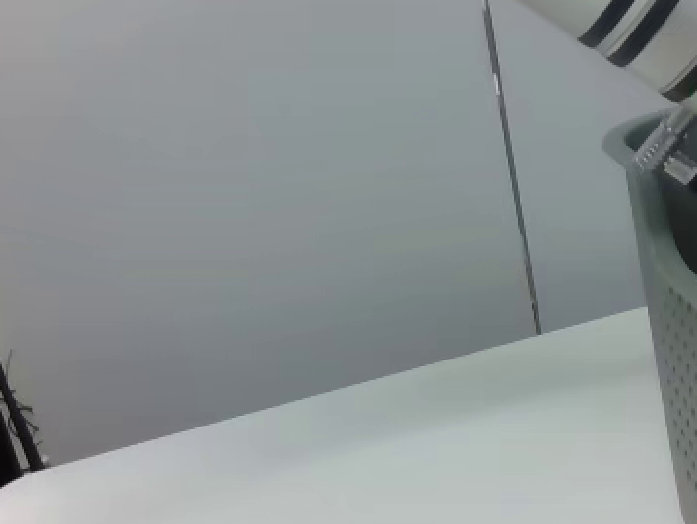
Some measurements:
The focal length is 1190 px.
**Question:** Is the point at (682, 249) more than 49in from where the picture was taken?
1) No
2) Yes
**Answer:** 1

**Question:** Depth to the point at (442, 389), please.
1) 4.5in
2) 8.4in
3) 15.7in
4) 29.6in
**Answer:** 4

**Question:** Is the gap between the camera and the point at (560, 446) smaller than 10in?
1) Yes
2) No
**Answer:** 2

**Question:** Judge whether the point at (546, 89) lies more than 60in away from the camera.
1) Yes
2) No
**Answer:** 2

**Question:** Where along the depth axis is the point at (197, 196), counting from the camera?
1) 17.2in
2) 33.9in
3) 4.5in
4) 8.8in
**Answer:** 2

